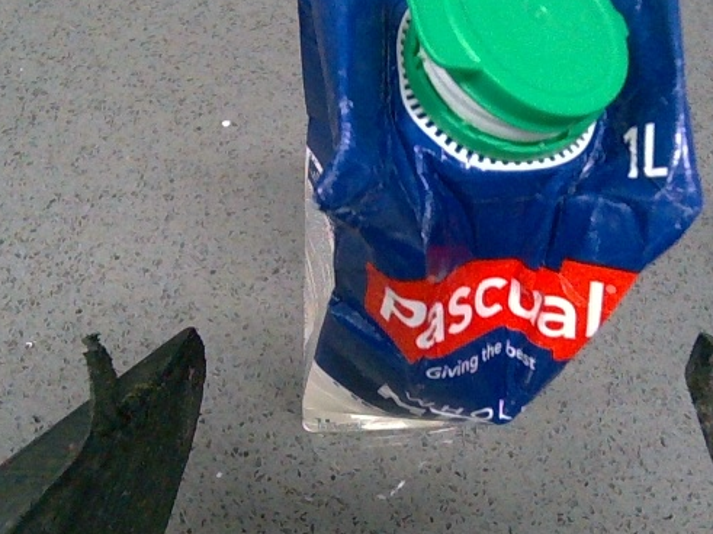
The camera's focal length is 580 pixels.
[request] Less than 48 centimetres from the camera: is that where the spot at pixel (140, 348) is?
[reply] Yep
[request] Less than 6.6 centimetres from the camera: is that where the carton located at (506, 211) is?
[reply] Nope
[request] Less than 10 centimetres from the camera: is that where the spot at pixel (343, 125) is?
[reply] Yep
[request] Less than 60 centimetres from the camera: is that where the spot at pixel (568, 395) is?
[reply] Yep
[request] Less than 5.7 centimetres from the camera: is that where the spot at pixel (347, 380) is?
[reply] Nope
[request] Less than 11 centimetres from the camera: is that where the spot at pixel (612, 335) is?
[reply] Nope
